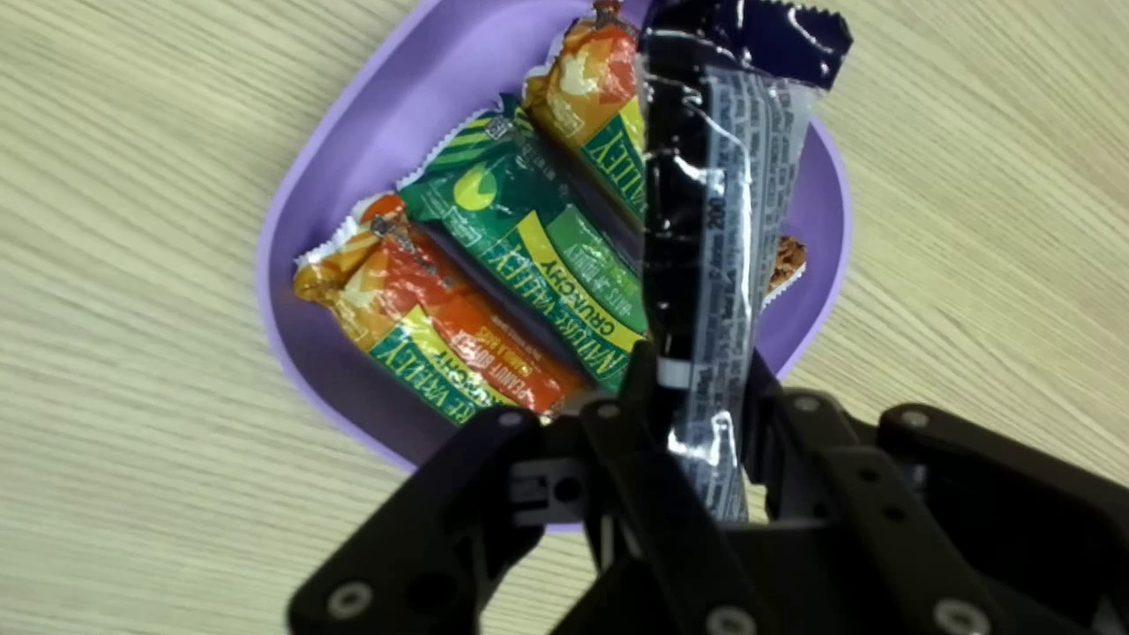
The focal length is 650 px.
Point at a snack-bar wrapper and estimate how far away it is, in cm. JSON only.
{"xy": [421, 320], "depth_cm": 20.4}
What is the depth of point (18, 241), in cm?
19.6
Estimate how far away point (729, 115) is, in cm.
12.4
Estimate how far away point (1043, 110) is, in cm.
29.2
